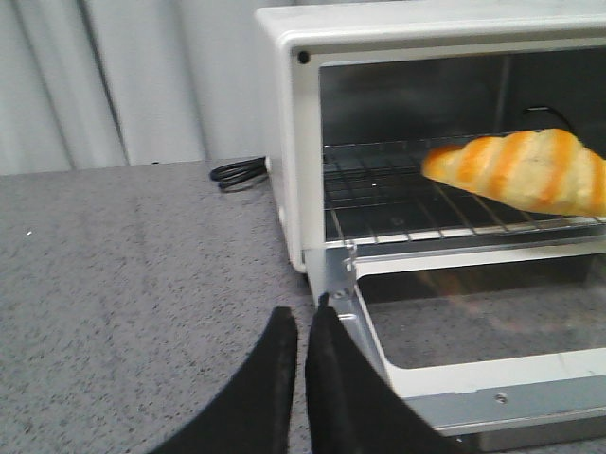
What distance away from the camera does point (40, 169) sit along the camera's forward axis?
62.7 cm

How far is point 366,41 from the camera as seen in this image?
0.286 metres

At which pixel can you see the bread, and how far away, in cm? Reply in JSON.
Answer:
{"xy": [521, 170], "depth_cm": 32.6}

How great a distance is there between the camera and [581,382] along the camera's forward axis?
0.843 ft

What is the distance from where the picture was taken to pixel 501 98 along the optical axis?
1.744ft

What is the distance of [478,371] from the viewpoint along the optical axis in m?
0.262

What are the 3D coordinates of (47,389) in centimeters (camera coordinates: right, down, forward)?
(-16.4, 11.6, 30.2)

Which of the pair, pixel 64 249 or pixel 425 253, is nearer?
pixel 425 253

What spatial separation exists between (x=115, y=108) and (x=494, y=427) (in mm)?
554

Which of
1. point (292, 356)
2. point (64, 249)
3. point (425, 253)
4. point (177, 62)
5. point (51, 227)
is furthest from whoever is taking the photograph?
point (177, 62)

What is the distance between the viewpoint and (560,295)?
1.221 ft

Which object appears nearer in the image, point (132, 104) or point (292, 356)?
point (292, 356)

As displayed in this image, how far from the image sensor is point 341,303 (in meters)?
0.309

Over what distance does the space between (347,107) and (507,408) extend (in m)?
0.357

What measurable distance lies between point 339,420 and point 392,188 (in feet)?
1.373

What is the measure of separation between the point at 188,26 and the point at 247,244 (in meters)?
0.310

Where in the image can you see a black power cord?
[238, 172]

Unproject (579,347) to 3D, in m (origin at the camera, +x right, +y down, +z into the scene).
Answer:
(0.187, 0.095, 0.320)

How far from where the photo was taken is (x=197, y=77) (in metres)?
0.616
